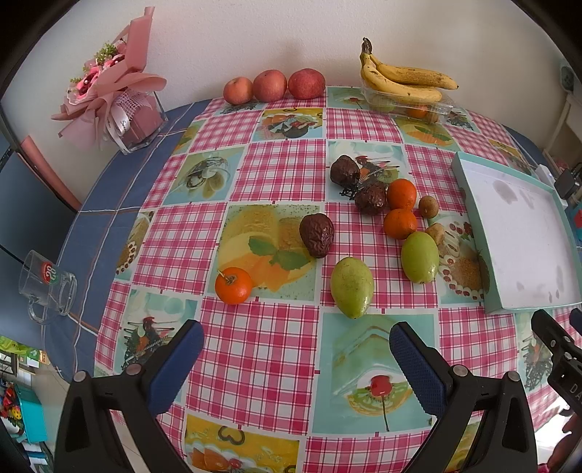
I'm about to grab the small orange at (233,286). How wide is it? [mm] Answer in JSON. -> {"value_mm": 34}
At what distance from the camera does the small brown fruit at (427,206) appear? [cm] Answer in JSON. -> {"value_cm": 21.5}
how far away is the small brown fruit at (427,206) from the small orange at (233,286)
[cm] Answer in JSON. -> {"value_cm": 22.1}
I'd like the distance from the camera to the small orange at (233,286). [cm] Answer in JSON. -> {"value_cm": 19.1}
